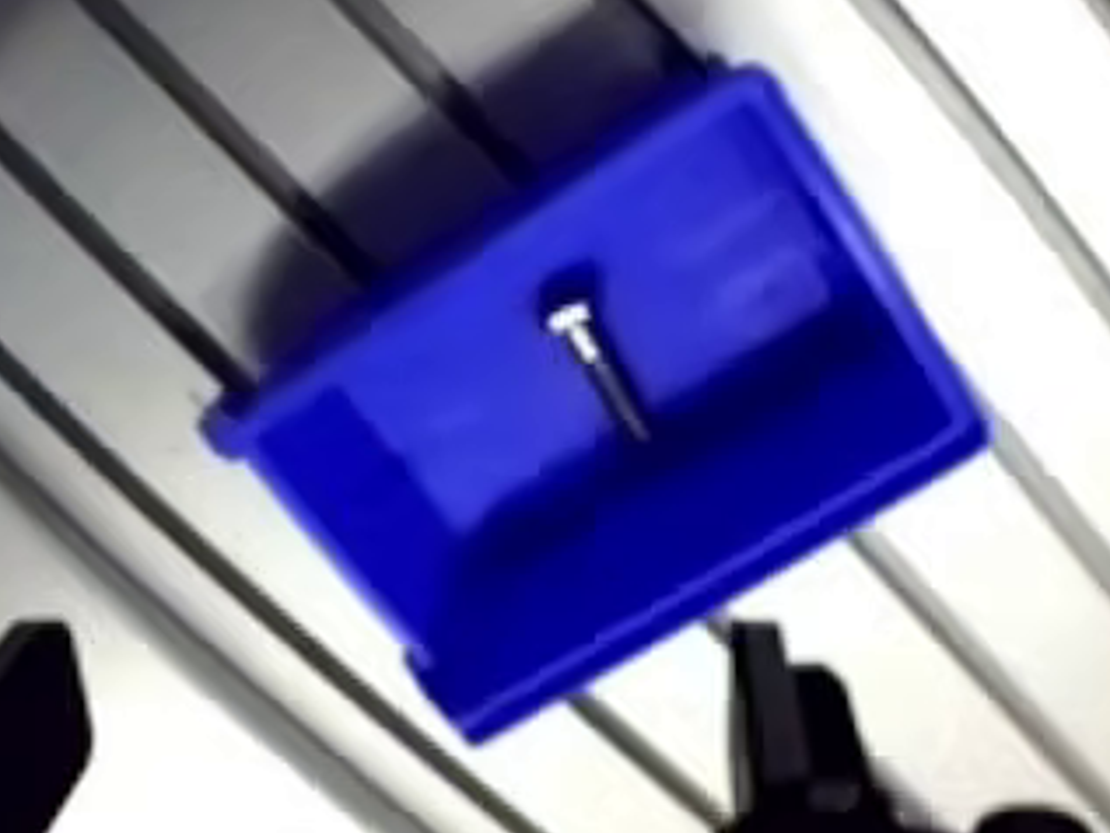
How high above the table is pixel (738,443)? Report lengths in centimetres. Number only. 1.8
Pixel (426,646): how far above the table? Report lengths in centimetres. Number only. 3.1
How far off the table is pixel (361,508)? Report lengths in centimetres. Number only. 1.9
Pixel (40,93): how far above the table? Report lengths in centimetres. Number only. 0.0
